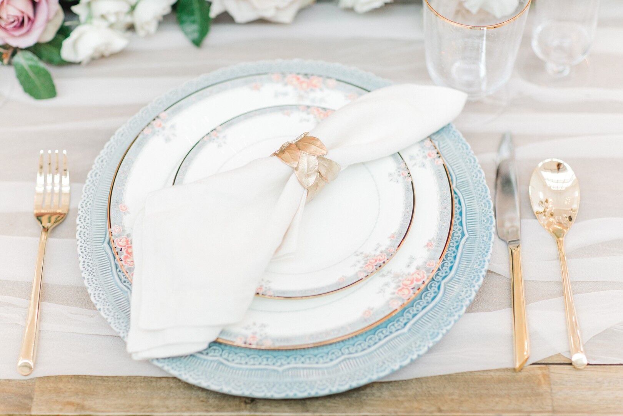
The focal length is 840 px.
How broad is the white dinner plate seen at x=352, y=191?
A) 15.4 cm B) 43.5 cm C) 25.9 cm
C
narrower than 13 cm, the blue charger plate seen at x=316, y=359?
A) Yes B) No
B
